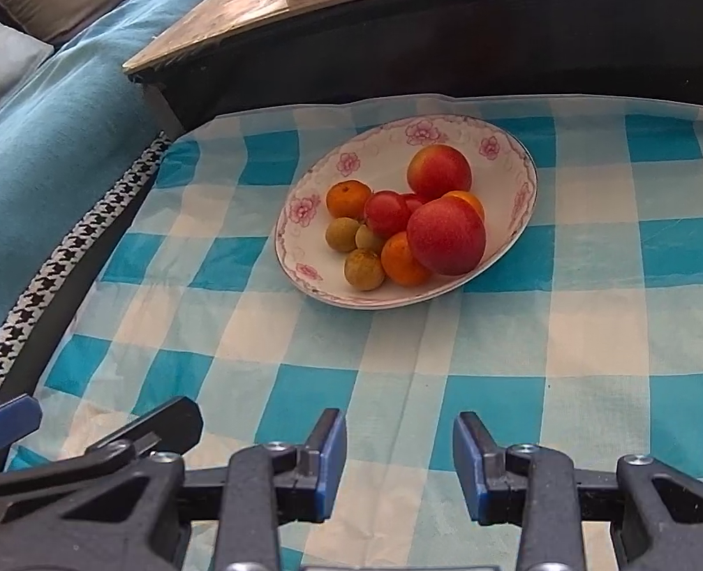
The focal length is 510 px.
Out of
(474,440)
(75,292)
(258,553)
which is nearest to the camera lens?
(258,553)

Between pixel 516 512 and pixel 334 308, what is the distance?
0.27 meters

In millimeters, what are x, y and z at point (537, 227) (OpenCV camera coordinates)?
(122, -39, 329)

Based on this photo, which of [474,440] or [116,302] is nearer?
[474,440]

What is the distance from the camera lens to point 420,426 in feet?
0.90

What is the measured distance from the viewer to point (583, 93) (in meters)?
0.36

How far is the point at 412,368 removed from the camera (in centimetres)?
30.0

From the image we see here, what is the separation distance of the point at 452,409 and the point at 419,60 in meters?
0.27

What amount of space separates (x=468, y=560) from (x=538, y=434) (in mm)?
73

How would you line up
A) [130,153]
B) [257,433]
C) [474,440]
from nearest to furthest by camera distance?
1. [474,440]
2. [257,433]
3. [130,153]

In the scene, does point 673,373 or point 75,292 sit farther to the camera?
point 75,292

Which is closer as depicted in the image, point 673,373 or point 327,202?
point 673,373

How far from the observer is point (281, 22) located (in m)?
0.36

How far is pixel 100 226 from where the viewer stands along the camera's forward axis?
46.6 centimetres

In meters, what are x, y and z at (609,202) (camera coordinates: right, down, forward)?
(0.171, -0.057, 0.316)

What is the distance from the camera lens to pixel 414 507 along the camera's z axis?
0.24 metres

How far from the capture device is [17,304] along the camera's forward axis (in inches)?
15.16

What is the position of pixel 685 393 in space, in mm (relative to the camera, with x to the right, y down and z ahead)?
(167, 53, 218)

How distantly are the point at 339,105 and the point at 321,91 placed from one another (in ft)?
0.07

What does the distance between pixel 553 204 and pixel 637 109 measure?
0.336 feet

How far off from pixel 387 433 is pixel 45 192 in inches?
14.86

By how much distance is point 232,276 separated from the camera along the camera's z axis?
0.41 metres

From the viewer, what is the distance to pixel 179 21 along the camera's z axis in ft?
1.62
